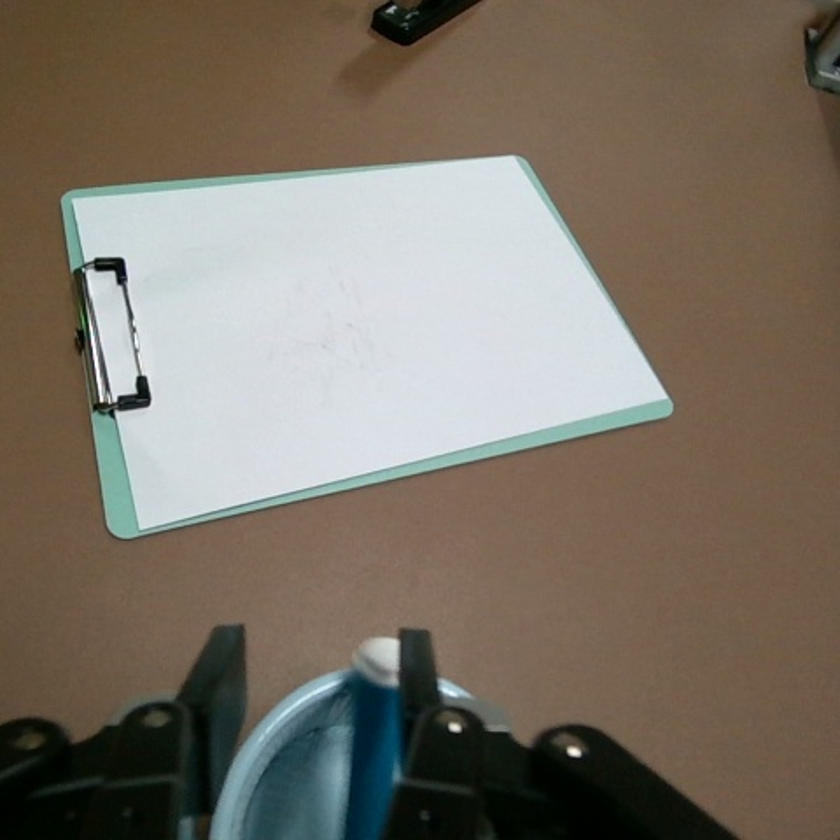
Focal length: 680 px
the blue marker at column 378, row 735 alignment move from the gripper axis: right: 0.013 meters / down: 0.024 meters
the blue marker at column 378, row 735 along-axis offset from the jaw tips: 0.011 meters
